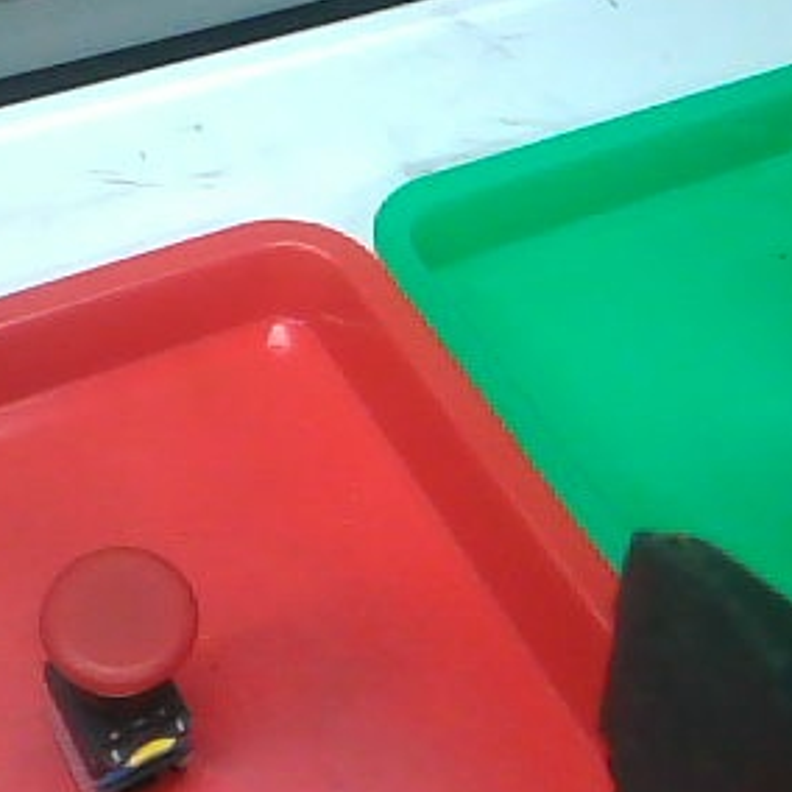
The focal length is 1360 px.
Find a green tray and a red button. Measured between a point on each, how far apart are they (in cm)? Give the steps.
Green tray: at (676, 285), depth ≈ 52.6 cm
Red button: at (118, 614), depth ≈ 32.7 cm
Gap across the image ≈ 20.8 cm
Depth gap = 52.6 - 32.7 = 19.9 cm
Straight-line distance = √(gap across the image² + depth gap²) = √(20.8² + 19.9²) = 28.8 cm
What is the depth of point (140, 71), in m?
0.591
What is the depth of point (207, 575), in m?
0.422
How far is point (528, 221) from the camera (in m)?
0.532
